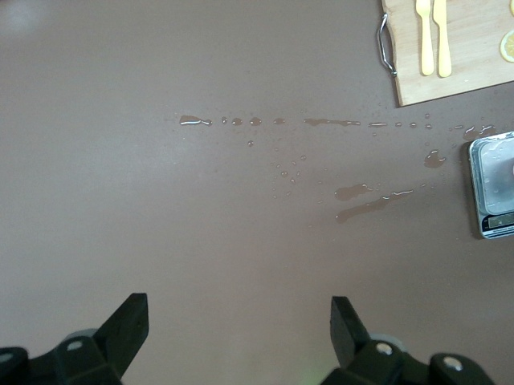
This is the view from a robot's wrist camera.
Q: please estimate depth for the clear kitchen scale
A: approx. 58.3 centimeters
